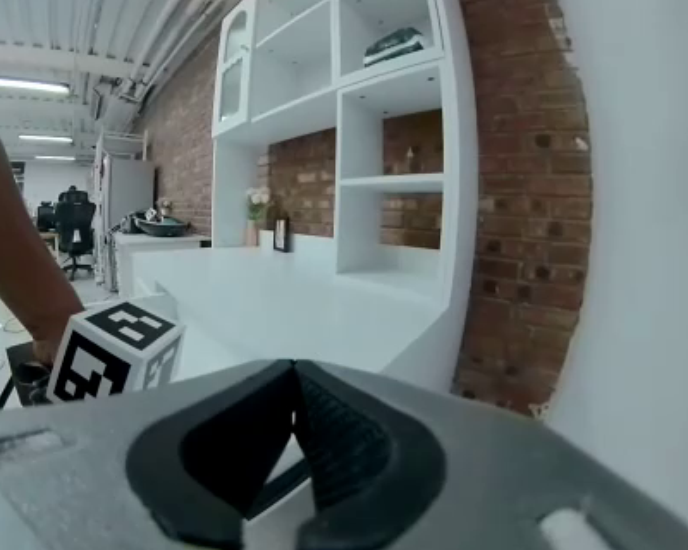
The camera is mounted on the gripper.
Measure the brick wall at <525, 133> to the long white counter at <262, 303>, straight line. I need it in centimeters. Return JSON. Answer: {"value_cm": 84.5}
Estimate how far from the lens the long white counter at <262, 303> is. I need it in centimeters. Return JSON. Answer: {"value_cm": 50.5}
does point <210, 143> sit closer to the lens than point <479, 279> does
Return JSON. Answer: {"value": false}
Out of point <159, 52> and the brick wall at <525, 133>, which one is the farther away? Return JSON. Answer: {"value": "point <159, 52>"}
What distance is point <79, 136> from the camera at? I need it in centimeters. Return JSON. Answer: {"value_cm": 304.6}
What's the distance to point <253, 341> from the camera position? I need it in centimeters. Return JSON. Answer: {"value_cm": 36.0}
